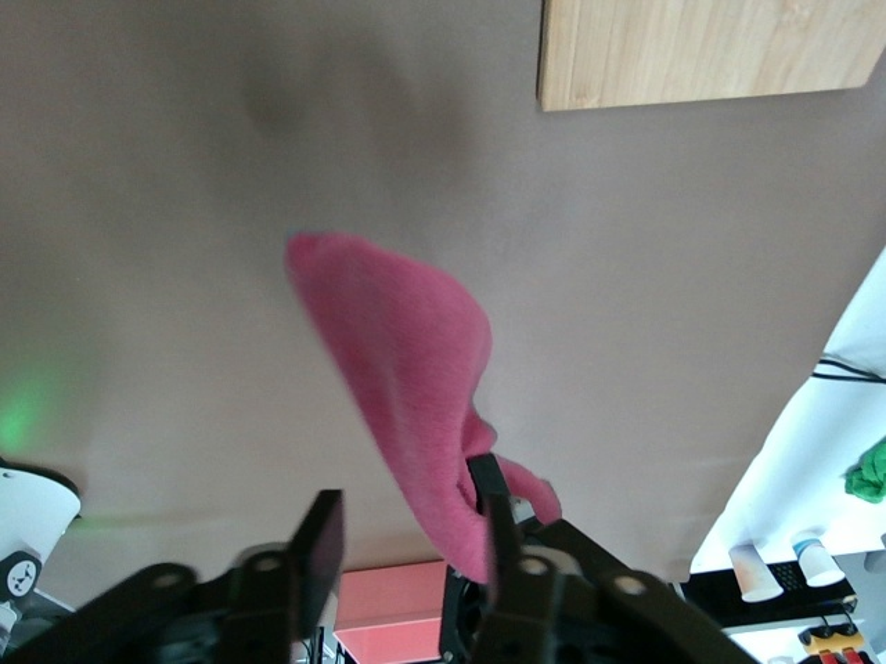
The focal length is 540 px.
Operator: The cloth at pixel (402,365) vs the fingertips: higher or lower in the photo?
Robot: higher
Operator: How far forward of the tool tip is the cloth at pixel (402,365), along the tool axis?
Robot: 0.043 m
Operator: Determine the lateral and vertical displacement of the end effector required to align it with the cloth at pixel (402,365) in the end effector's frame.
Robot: 0.007 m to the left, then 0.048 m up
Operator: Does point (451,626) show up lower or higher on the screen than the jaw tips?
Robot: lower
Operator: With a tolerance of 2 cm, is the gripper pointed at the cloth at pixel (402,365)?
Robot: no
